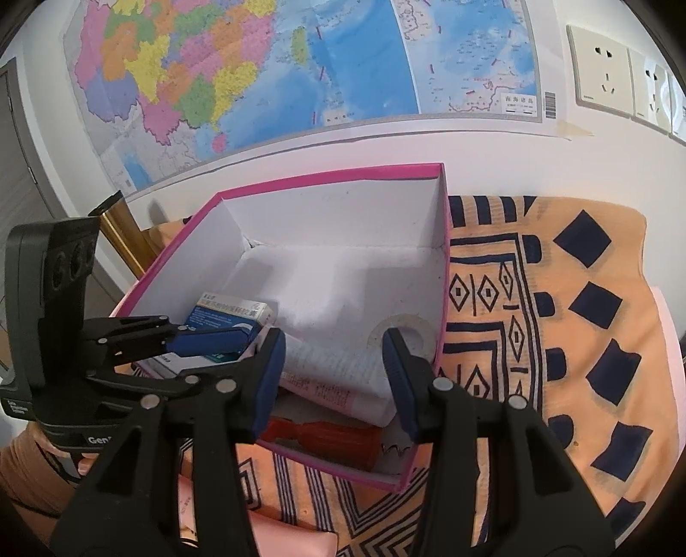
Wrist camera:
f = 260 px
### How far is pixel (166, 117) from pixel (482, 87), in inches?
Close to 17.5 in.

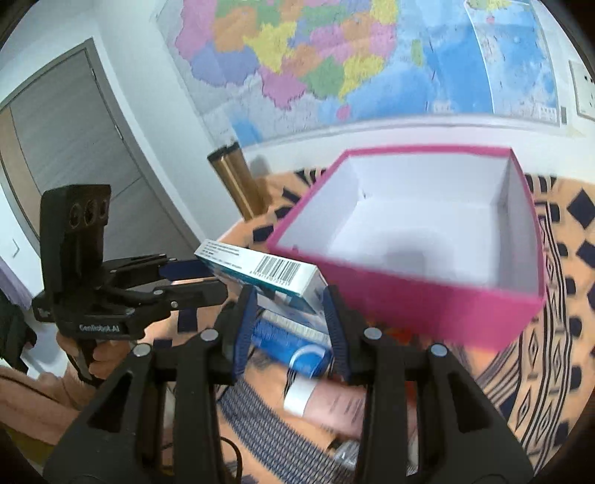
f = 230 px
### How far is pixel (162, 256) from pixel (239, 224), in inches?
Close to 15.2 in.

